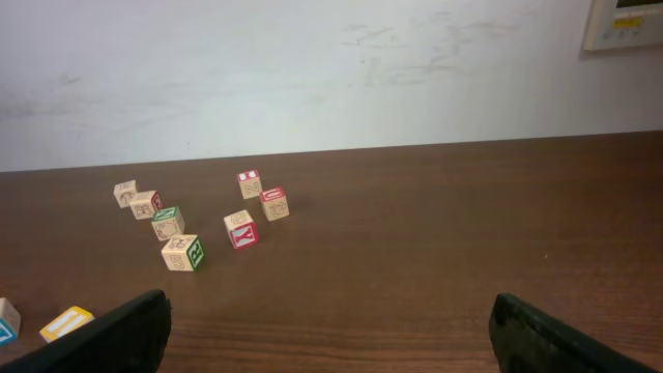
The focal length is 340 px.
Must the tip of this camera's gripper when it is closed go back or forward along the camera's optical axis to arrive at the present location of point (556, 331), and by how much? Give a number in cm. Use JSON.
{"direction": "back", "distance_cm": 2.5}

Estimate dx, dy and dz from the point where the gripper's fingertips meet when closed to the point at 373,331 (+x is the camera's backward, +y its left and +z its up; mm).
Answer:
(-189, -38, -88)

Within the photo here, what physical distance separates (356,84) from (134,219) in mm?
407

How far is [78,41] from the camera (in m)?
0.577

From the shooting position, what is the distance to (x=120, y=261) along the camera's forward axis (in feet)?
1.317

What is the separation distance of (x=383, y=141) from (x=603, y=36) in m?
0.360

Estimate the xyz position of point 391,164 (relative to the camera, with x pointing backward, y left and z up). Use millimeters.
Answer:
(-558, -104, 35)

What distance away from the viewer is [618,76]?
531 millimetres

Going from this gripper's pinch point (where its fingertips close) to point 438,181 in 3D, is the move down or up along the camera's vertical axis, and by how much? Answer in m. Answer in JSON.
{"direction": "up", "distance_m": 0.040}

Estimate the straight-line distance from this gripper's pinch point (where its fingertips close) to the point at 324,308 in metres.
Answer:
0.229

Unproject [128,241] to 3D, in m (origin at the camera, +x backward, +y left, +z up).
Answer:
(-0.437, 0.261, -0.074)

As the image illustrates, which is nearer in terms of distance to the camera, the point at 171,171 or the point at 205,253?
the point at 205,253

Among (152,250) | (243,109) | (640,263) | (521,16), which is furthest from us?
(243,109)

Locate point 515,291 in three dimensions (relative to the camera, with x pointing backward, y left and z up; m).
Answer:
(-0.303, -0.170, -0.097)

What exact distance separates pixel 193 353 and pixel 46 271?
0.258 meters

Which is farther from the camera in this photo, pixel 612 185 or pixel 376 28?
pixel 376 28

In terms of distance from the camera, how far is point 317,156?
61.4cm

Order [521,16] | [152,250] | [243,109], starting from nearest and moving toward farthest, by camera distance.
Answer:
[152,250]
[521,16]
[243,109]

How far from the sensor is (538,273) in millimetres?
320

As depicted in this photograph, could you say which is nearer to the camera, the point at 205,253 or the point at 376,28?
the point at 205,253

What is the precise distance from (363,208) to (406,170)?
0.127m

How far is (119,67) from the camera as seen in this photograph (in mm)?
593

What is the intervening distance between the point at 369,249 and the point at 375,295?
68 millimetres

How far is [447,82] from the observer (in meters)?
0.558

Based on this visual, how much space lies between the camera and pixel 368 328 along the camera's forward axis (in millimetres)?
286

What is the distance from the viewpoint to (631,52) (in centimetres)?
51.3

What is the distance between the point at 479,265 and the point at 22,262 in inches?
21.43
